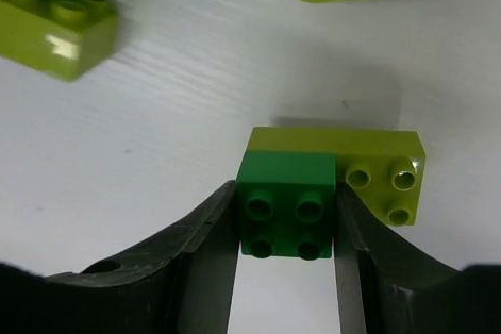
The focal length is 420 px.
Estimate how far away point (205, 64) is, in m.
0.169
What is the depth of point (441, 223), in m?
0.202
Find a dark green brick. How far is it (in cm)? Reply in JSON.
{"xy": [286, 204], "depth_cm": 13.3}
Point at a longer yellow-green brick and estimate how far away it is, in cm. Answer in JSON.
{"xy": [379, 167], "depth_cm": 15.0}
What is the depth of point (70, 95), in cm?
17.7
